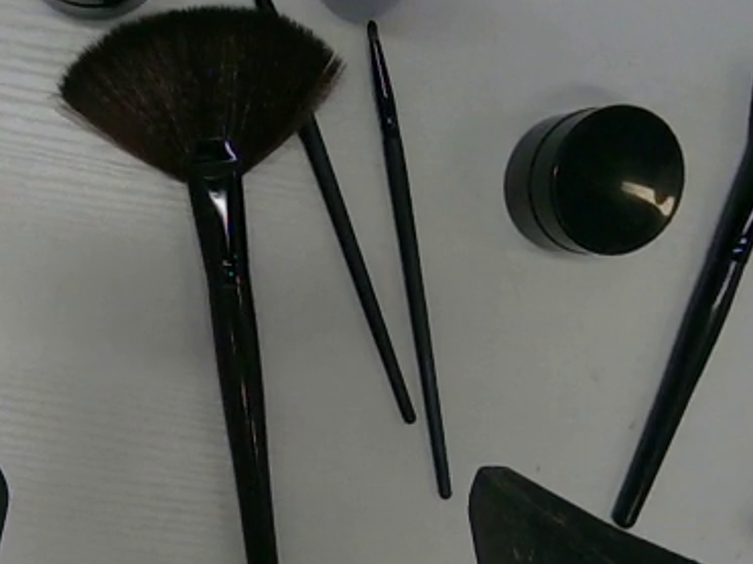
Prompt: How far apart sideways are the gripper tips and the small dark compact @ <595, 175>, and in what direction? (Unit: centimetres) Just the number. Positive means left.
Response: -10.3

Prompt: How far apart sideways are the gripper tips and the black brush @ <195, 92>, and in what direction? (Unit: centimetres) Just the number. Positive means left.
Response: +1.6

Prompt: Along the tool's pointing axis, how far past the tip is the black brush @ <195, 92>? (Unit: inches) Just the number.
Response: 5.3

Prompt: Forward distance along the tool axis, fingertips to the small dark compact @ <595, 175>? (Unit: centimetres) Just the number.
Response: 11.7

